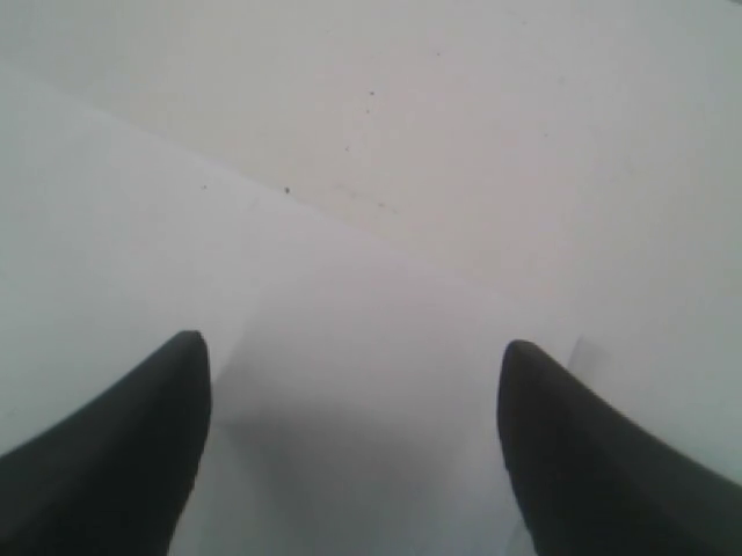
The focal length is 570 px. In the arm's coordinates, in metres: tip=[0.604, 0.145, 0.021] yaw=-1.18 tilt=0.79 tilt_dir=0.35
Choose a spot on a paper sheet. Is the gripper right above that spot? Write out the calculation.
Paper sheet: pixel (117, 233)
Going straight down, the gripper lands at: (361, 421)
Gap right in the picture ≈ -0.067 m
Gap up in the picture ≈ 0.049 m
Picture right, in the arm's axes = (cos(yaw), sin(yaw)) = (cos(-1.18), sin(-1.18)) = (0.381, -0.925)
Picture up, in the arm's axes = (-sin(yaw), cos(yaw)) = (0.925, 0.381)
Move = gap right * picture right + gap up * picture up = -0.067 * (0.381, -0.925) + 0.049 * (0.925, 0.381) = (0.020, 0.081) m
Goal = tip + move = (0.604, 0.145) + (0.020, 0.081) = (0.624, 0.226) m
Distance to move = sqrt(0.020^2 + 0.081^2) = 0.083 m
Lined up (within 0.02 m)? 0.083 >= 0.02, so no
